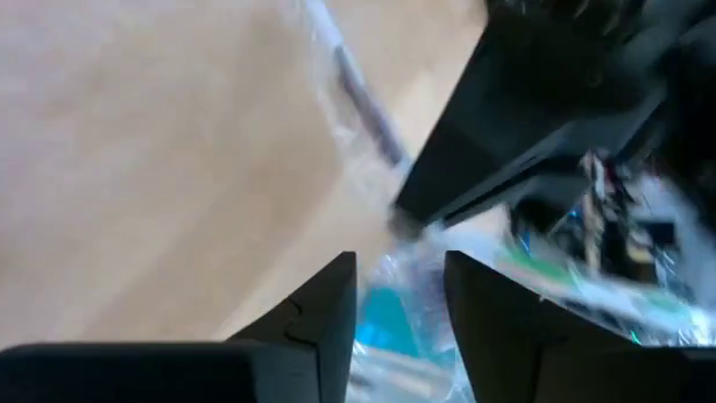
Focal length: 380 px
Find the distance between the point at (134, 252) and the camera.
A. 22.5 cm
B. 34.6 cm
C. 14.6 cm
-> C.
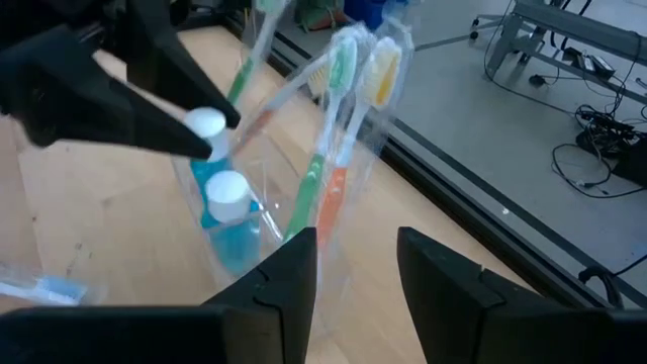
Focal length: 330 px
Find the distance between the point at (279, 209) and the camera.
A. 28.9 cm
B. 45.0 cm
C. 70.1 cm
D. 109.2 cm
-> A.
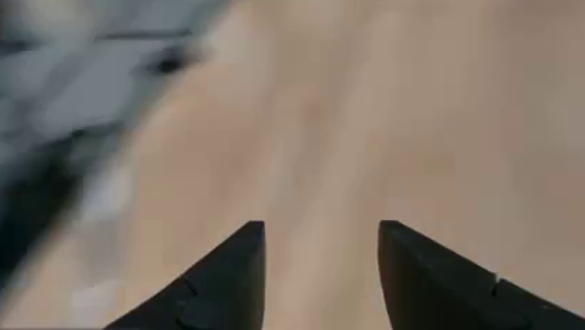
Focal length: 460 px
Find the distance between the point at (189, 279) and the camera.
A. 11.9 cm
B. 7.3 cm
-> B.
